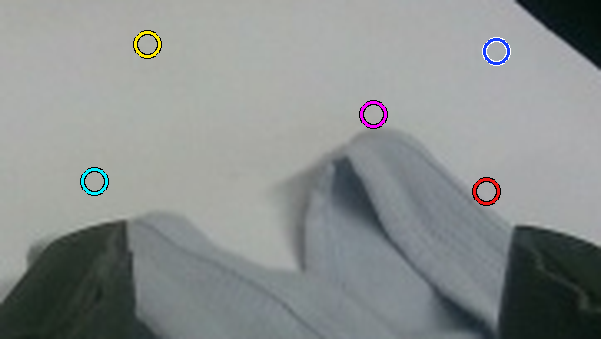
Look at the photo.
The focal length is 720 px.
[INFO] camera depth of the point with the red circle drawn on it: 34.7 cm
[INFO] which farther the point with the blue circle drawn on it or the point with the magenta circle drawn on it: the point with the blue circle drawn on it
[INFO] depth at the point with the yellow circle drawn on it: 33.4 cm
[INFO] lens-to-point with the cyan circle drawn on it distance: 26.2 cm
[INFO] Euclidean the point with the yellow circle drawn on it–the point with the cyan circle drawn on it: 9.5 cm
